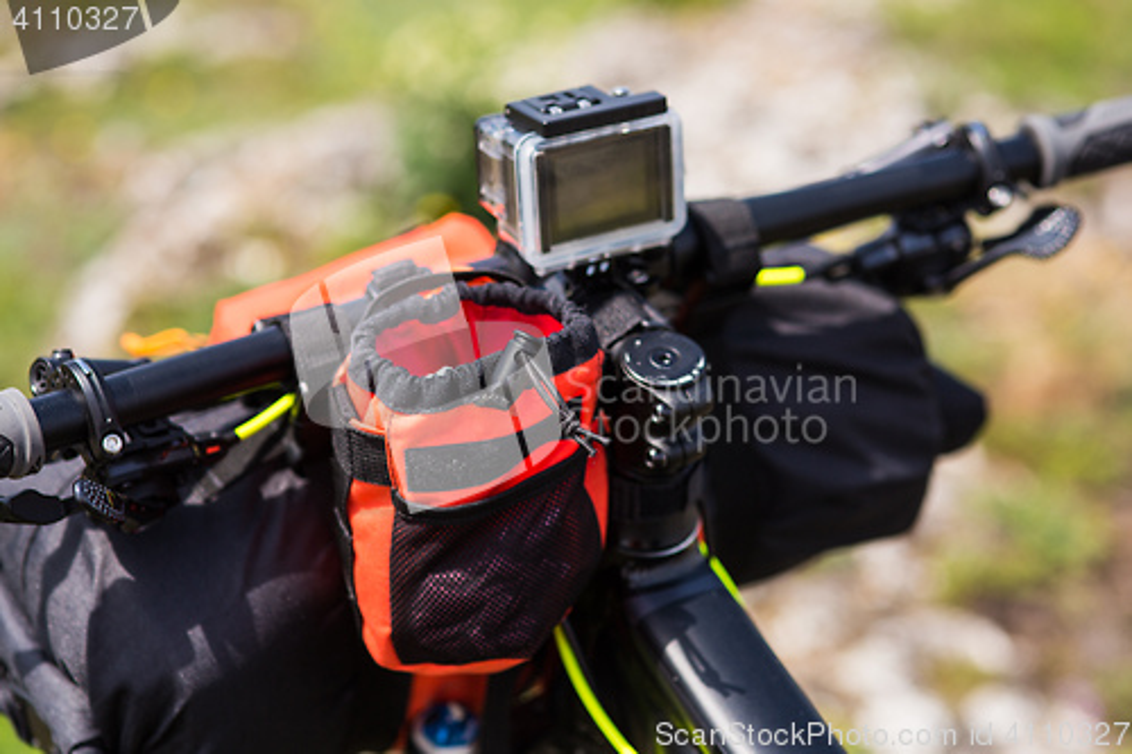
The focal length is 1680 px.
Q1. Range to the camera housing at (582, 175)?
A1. About 65.6cm

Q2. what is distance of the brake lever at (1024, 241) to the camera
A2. About 80.1cm

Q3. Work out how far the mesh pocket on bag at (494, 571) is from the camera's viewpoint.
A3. About 61.3cm

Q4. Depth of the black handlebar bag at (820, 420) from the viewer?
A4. About 77.6cm

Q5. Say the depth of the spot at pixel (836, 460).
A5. About 78.5cm

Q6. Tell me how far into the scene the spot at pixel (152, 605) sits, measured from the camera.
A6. About 65.7cm

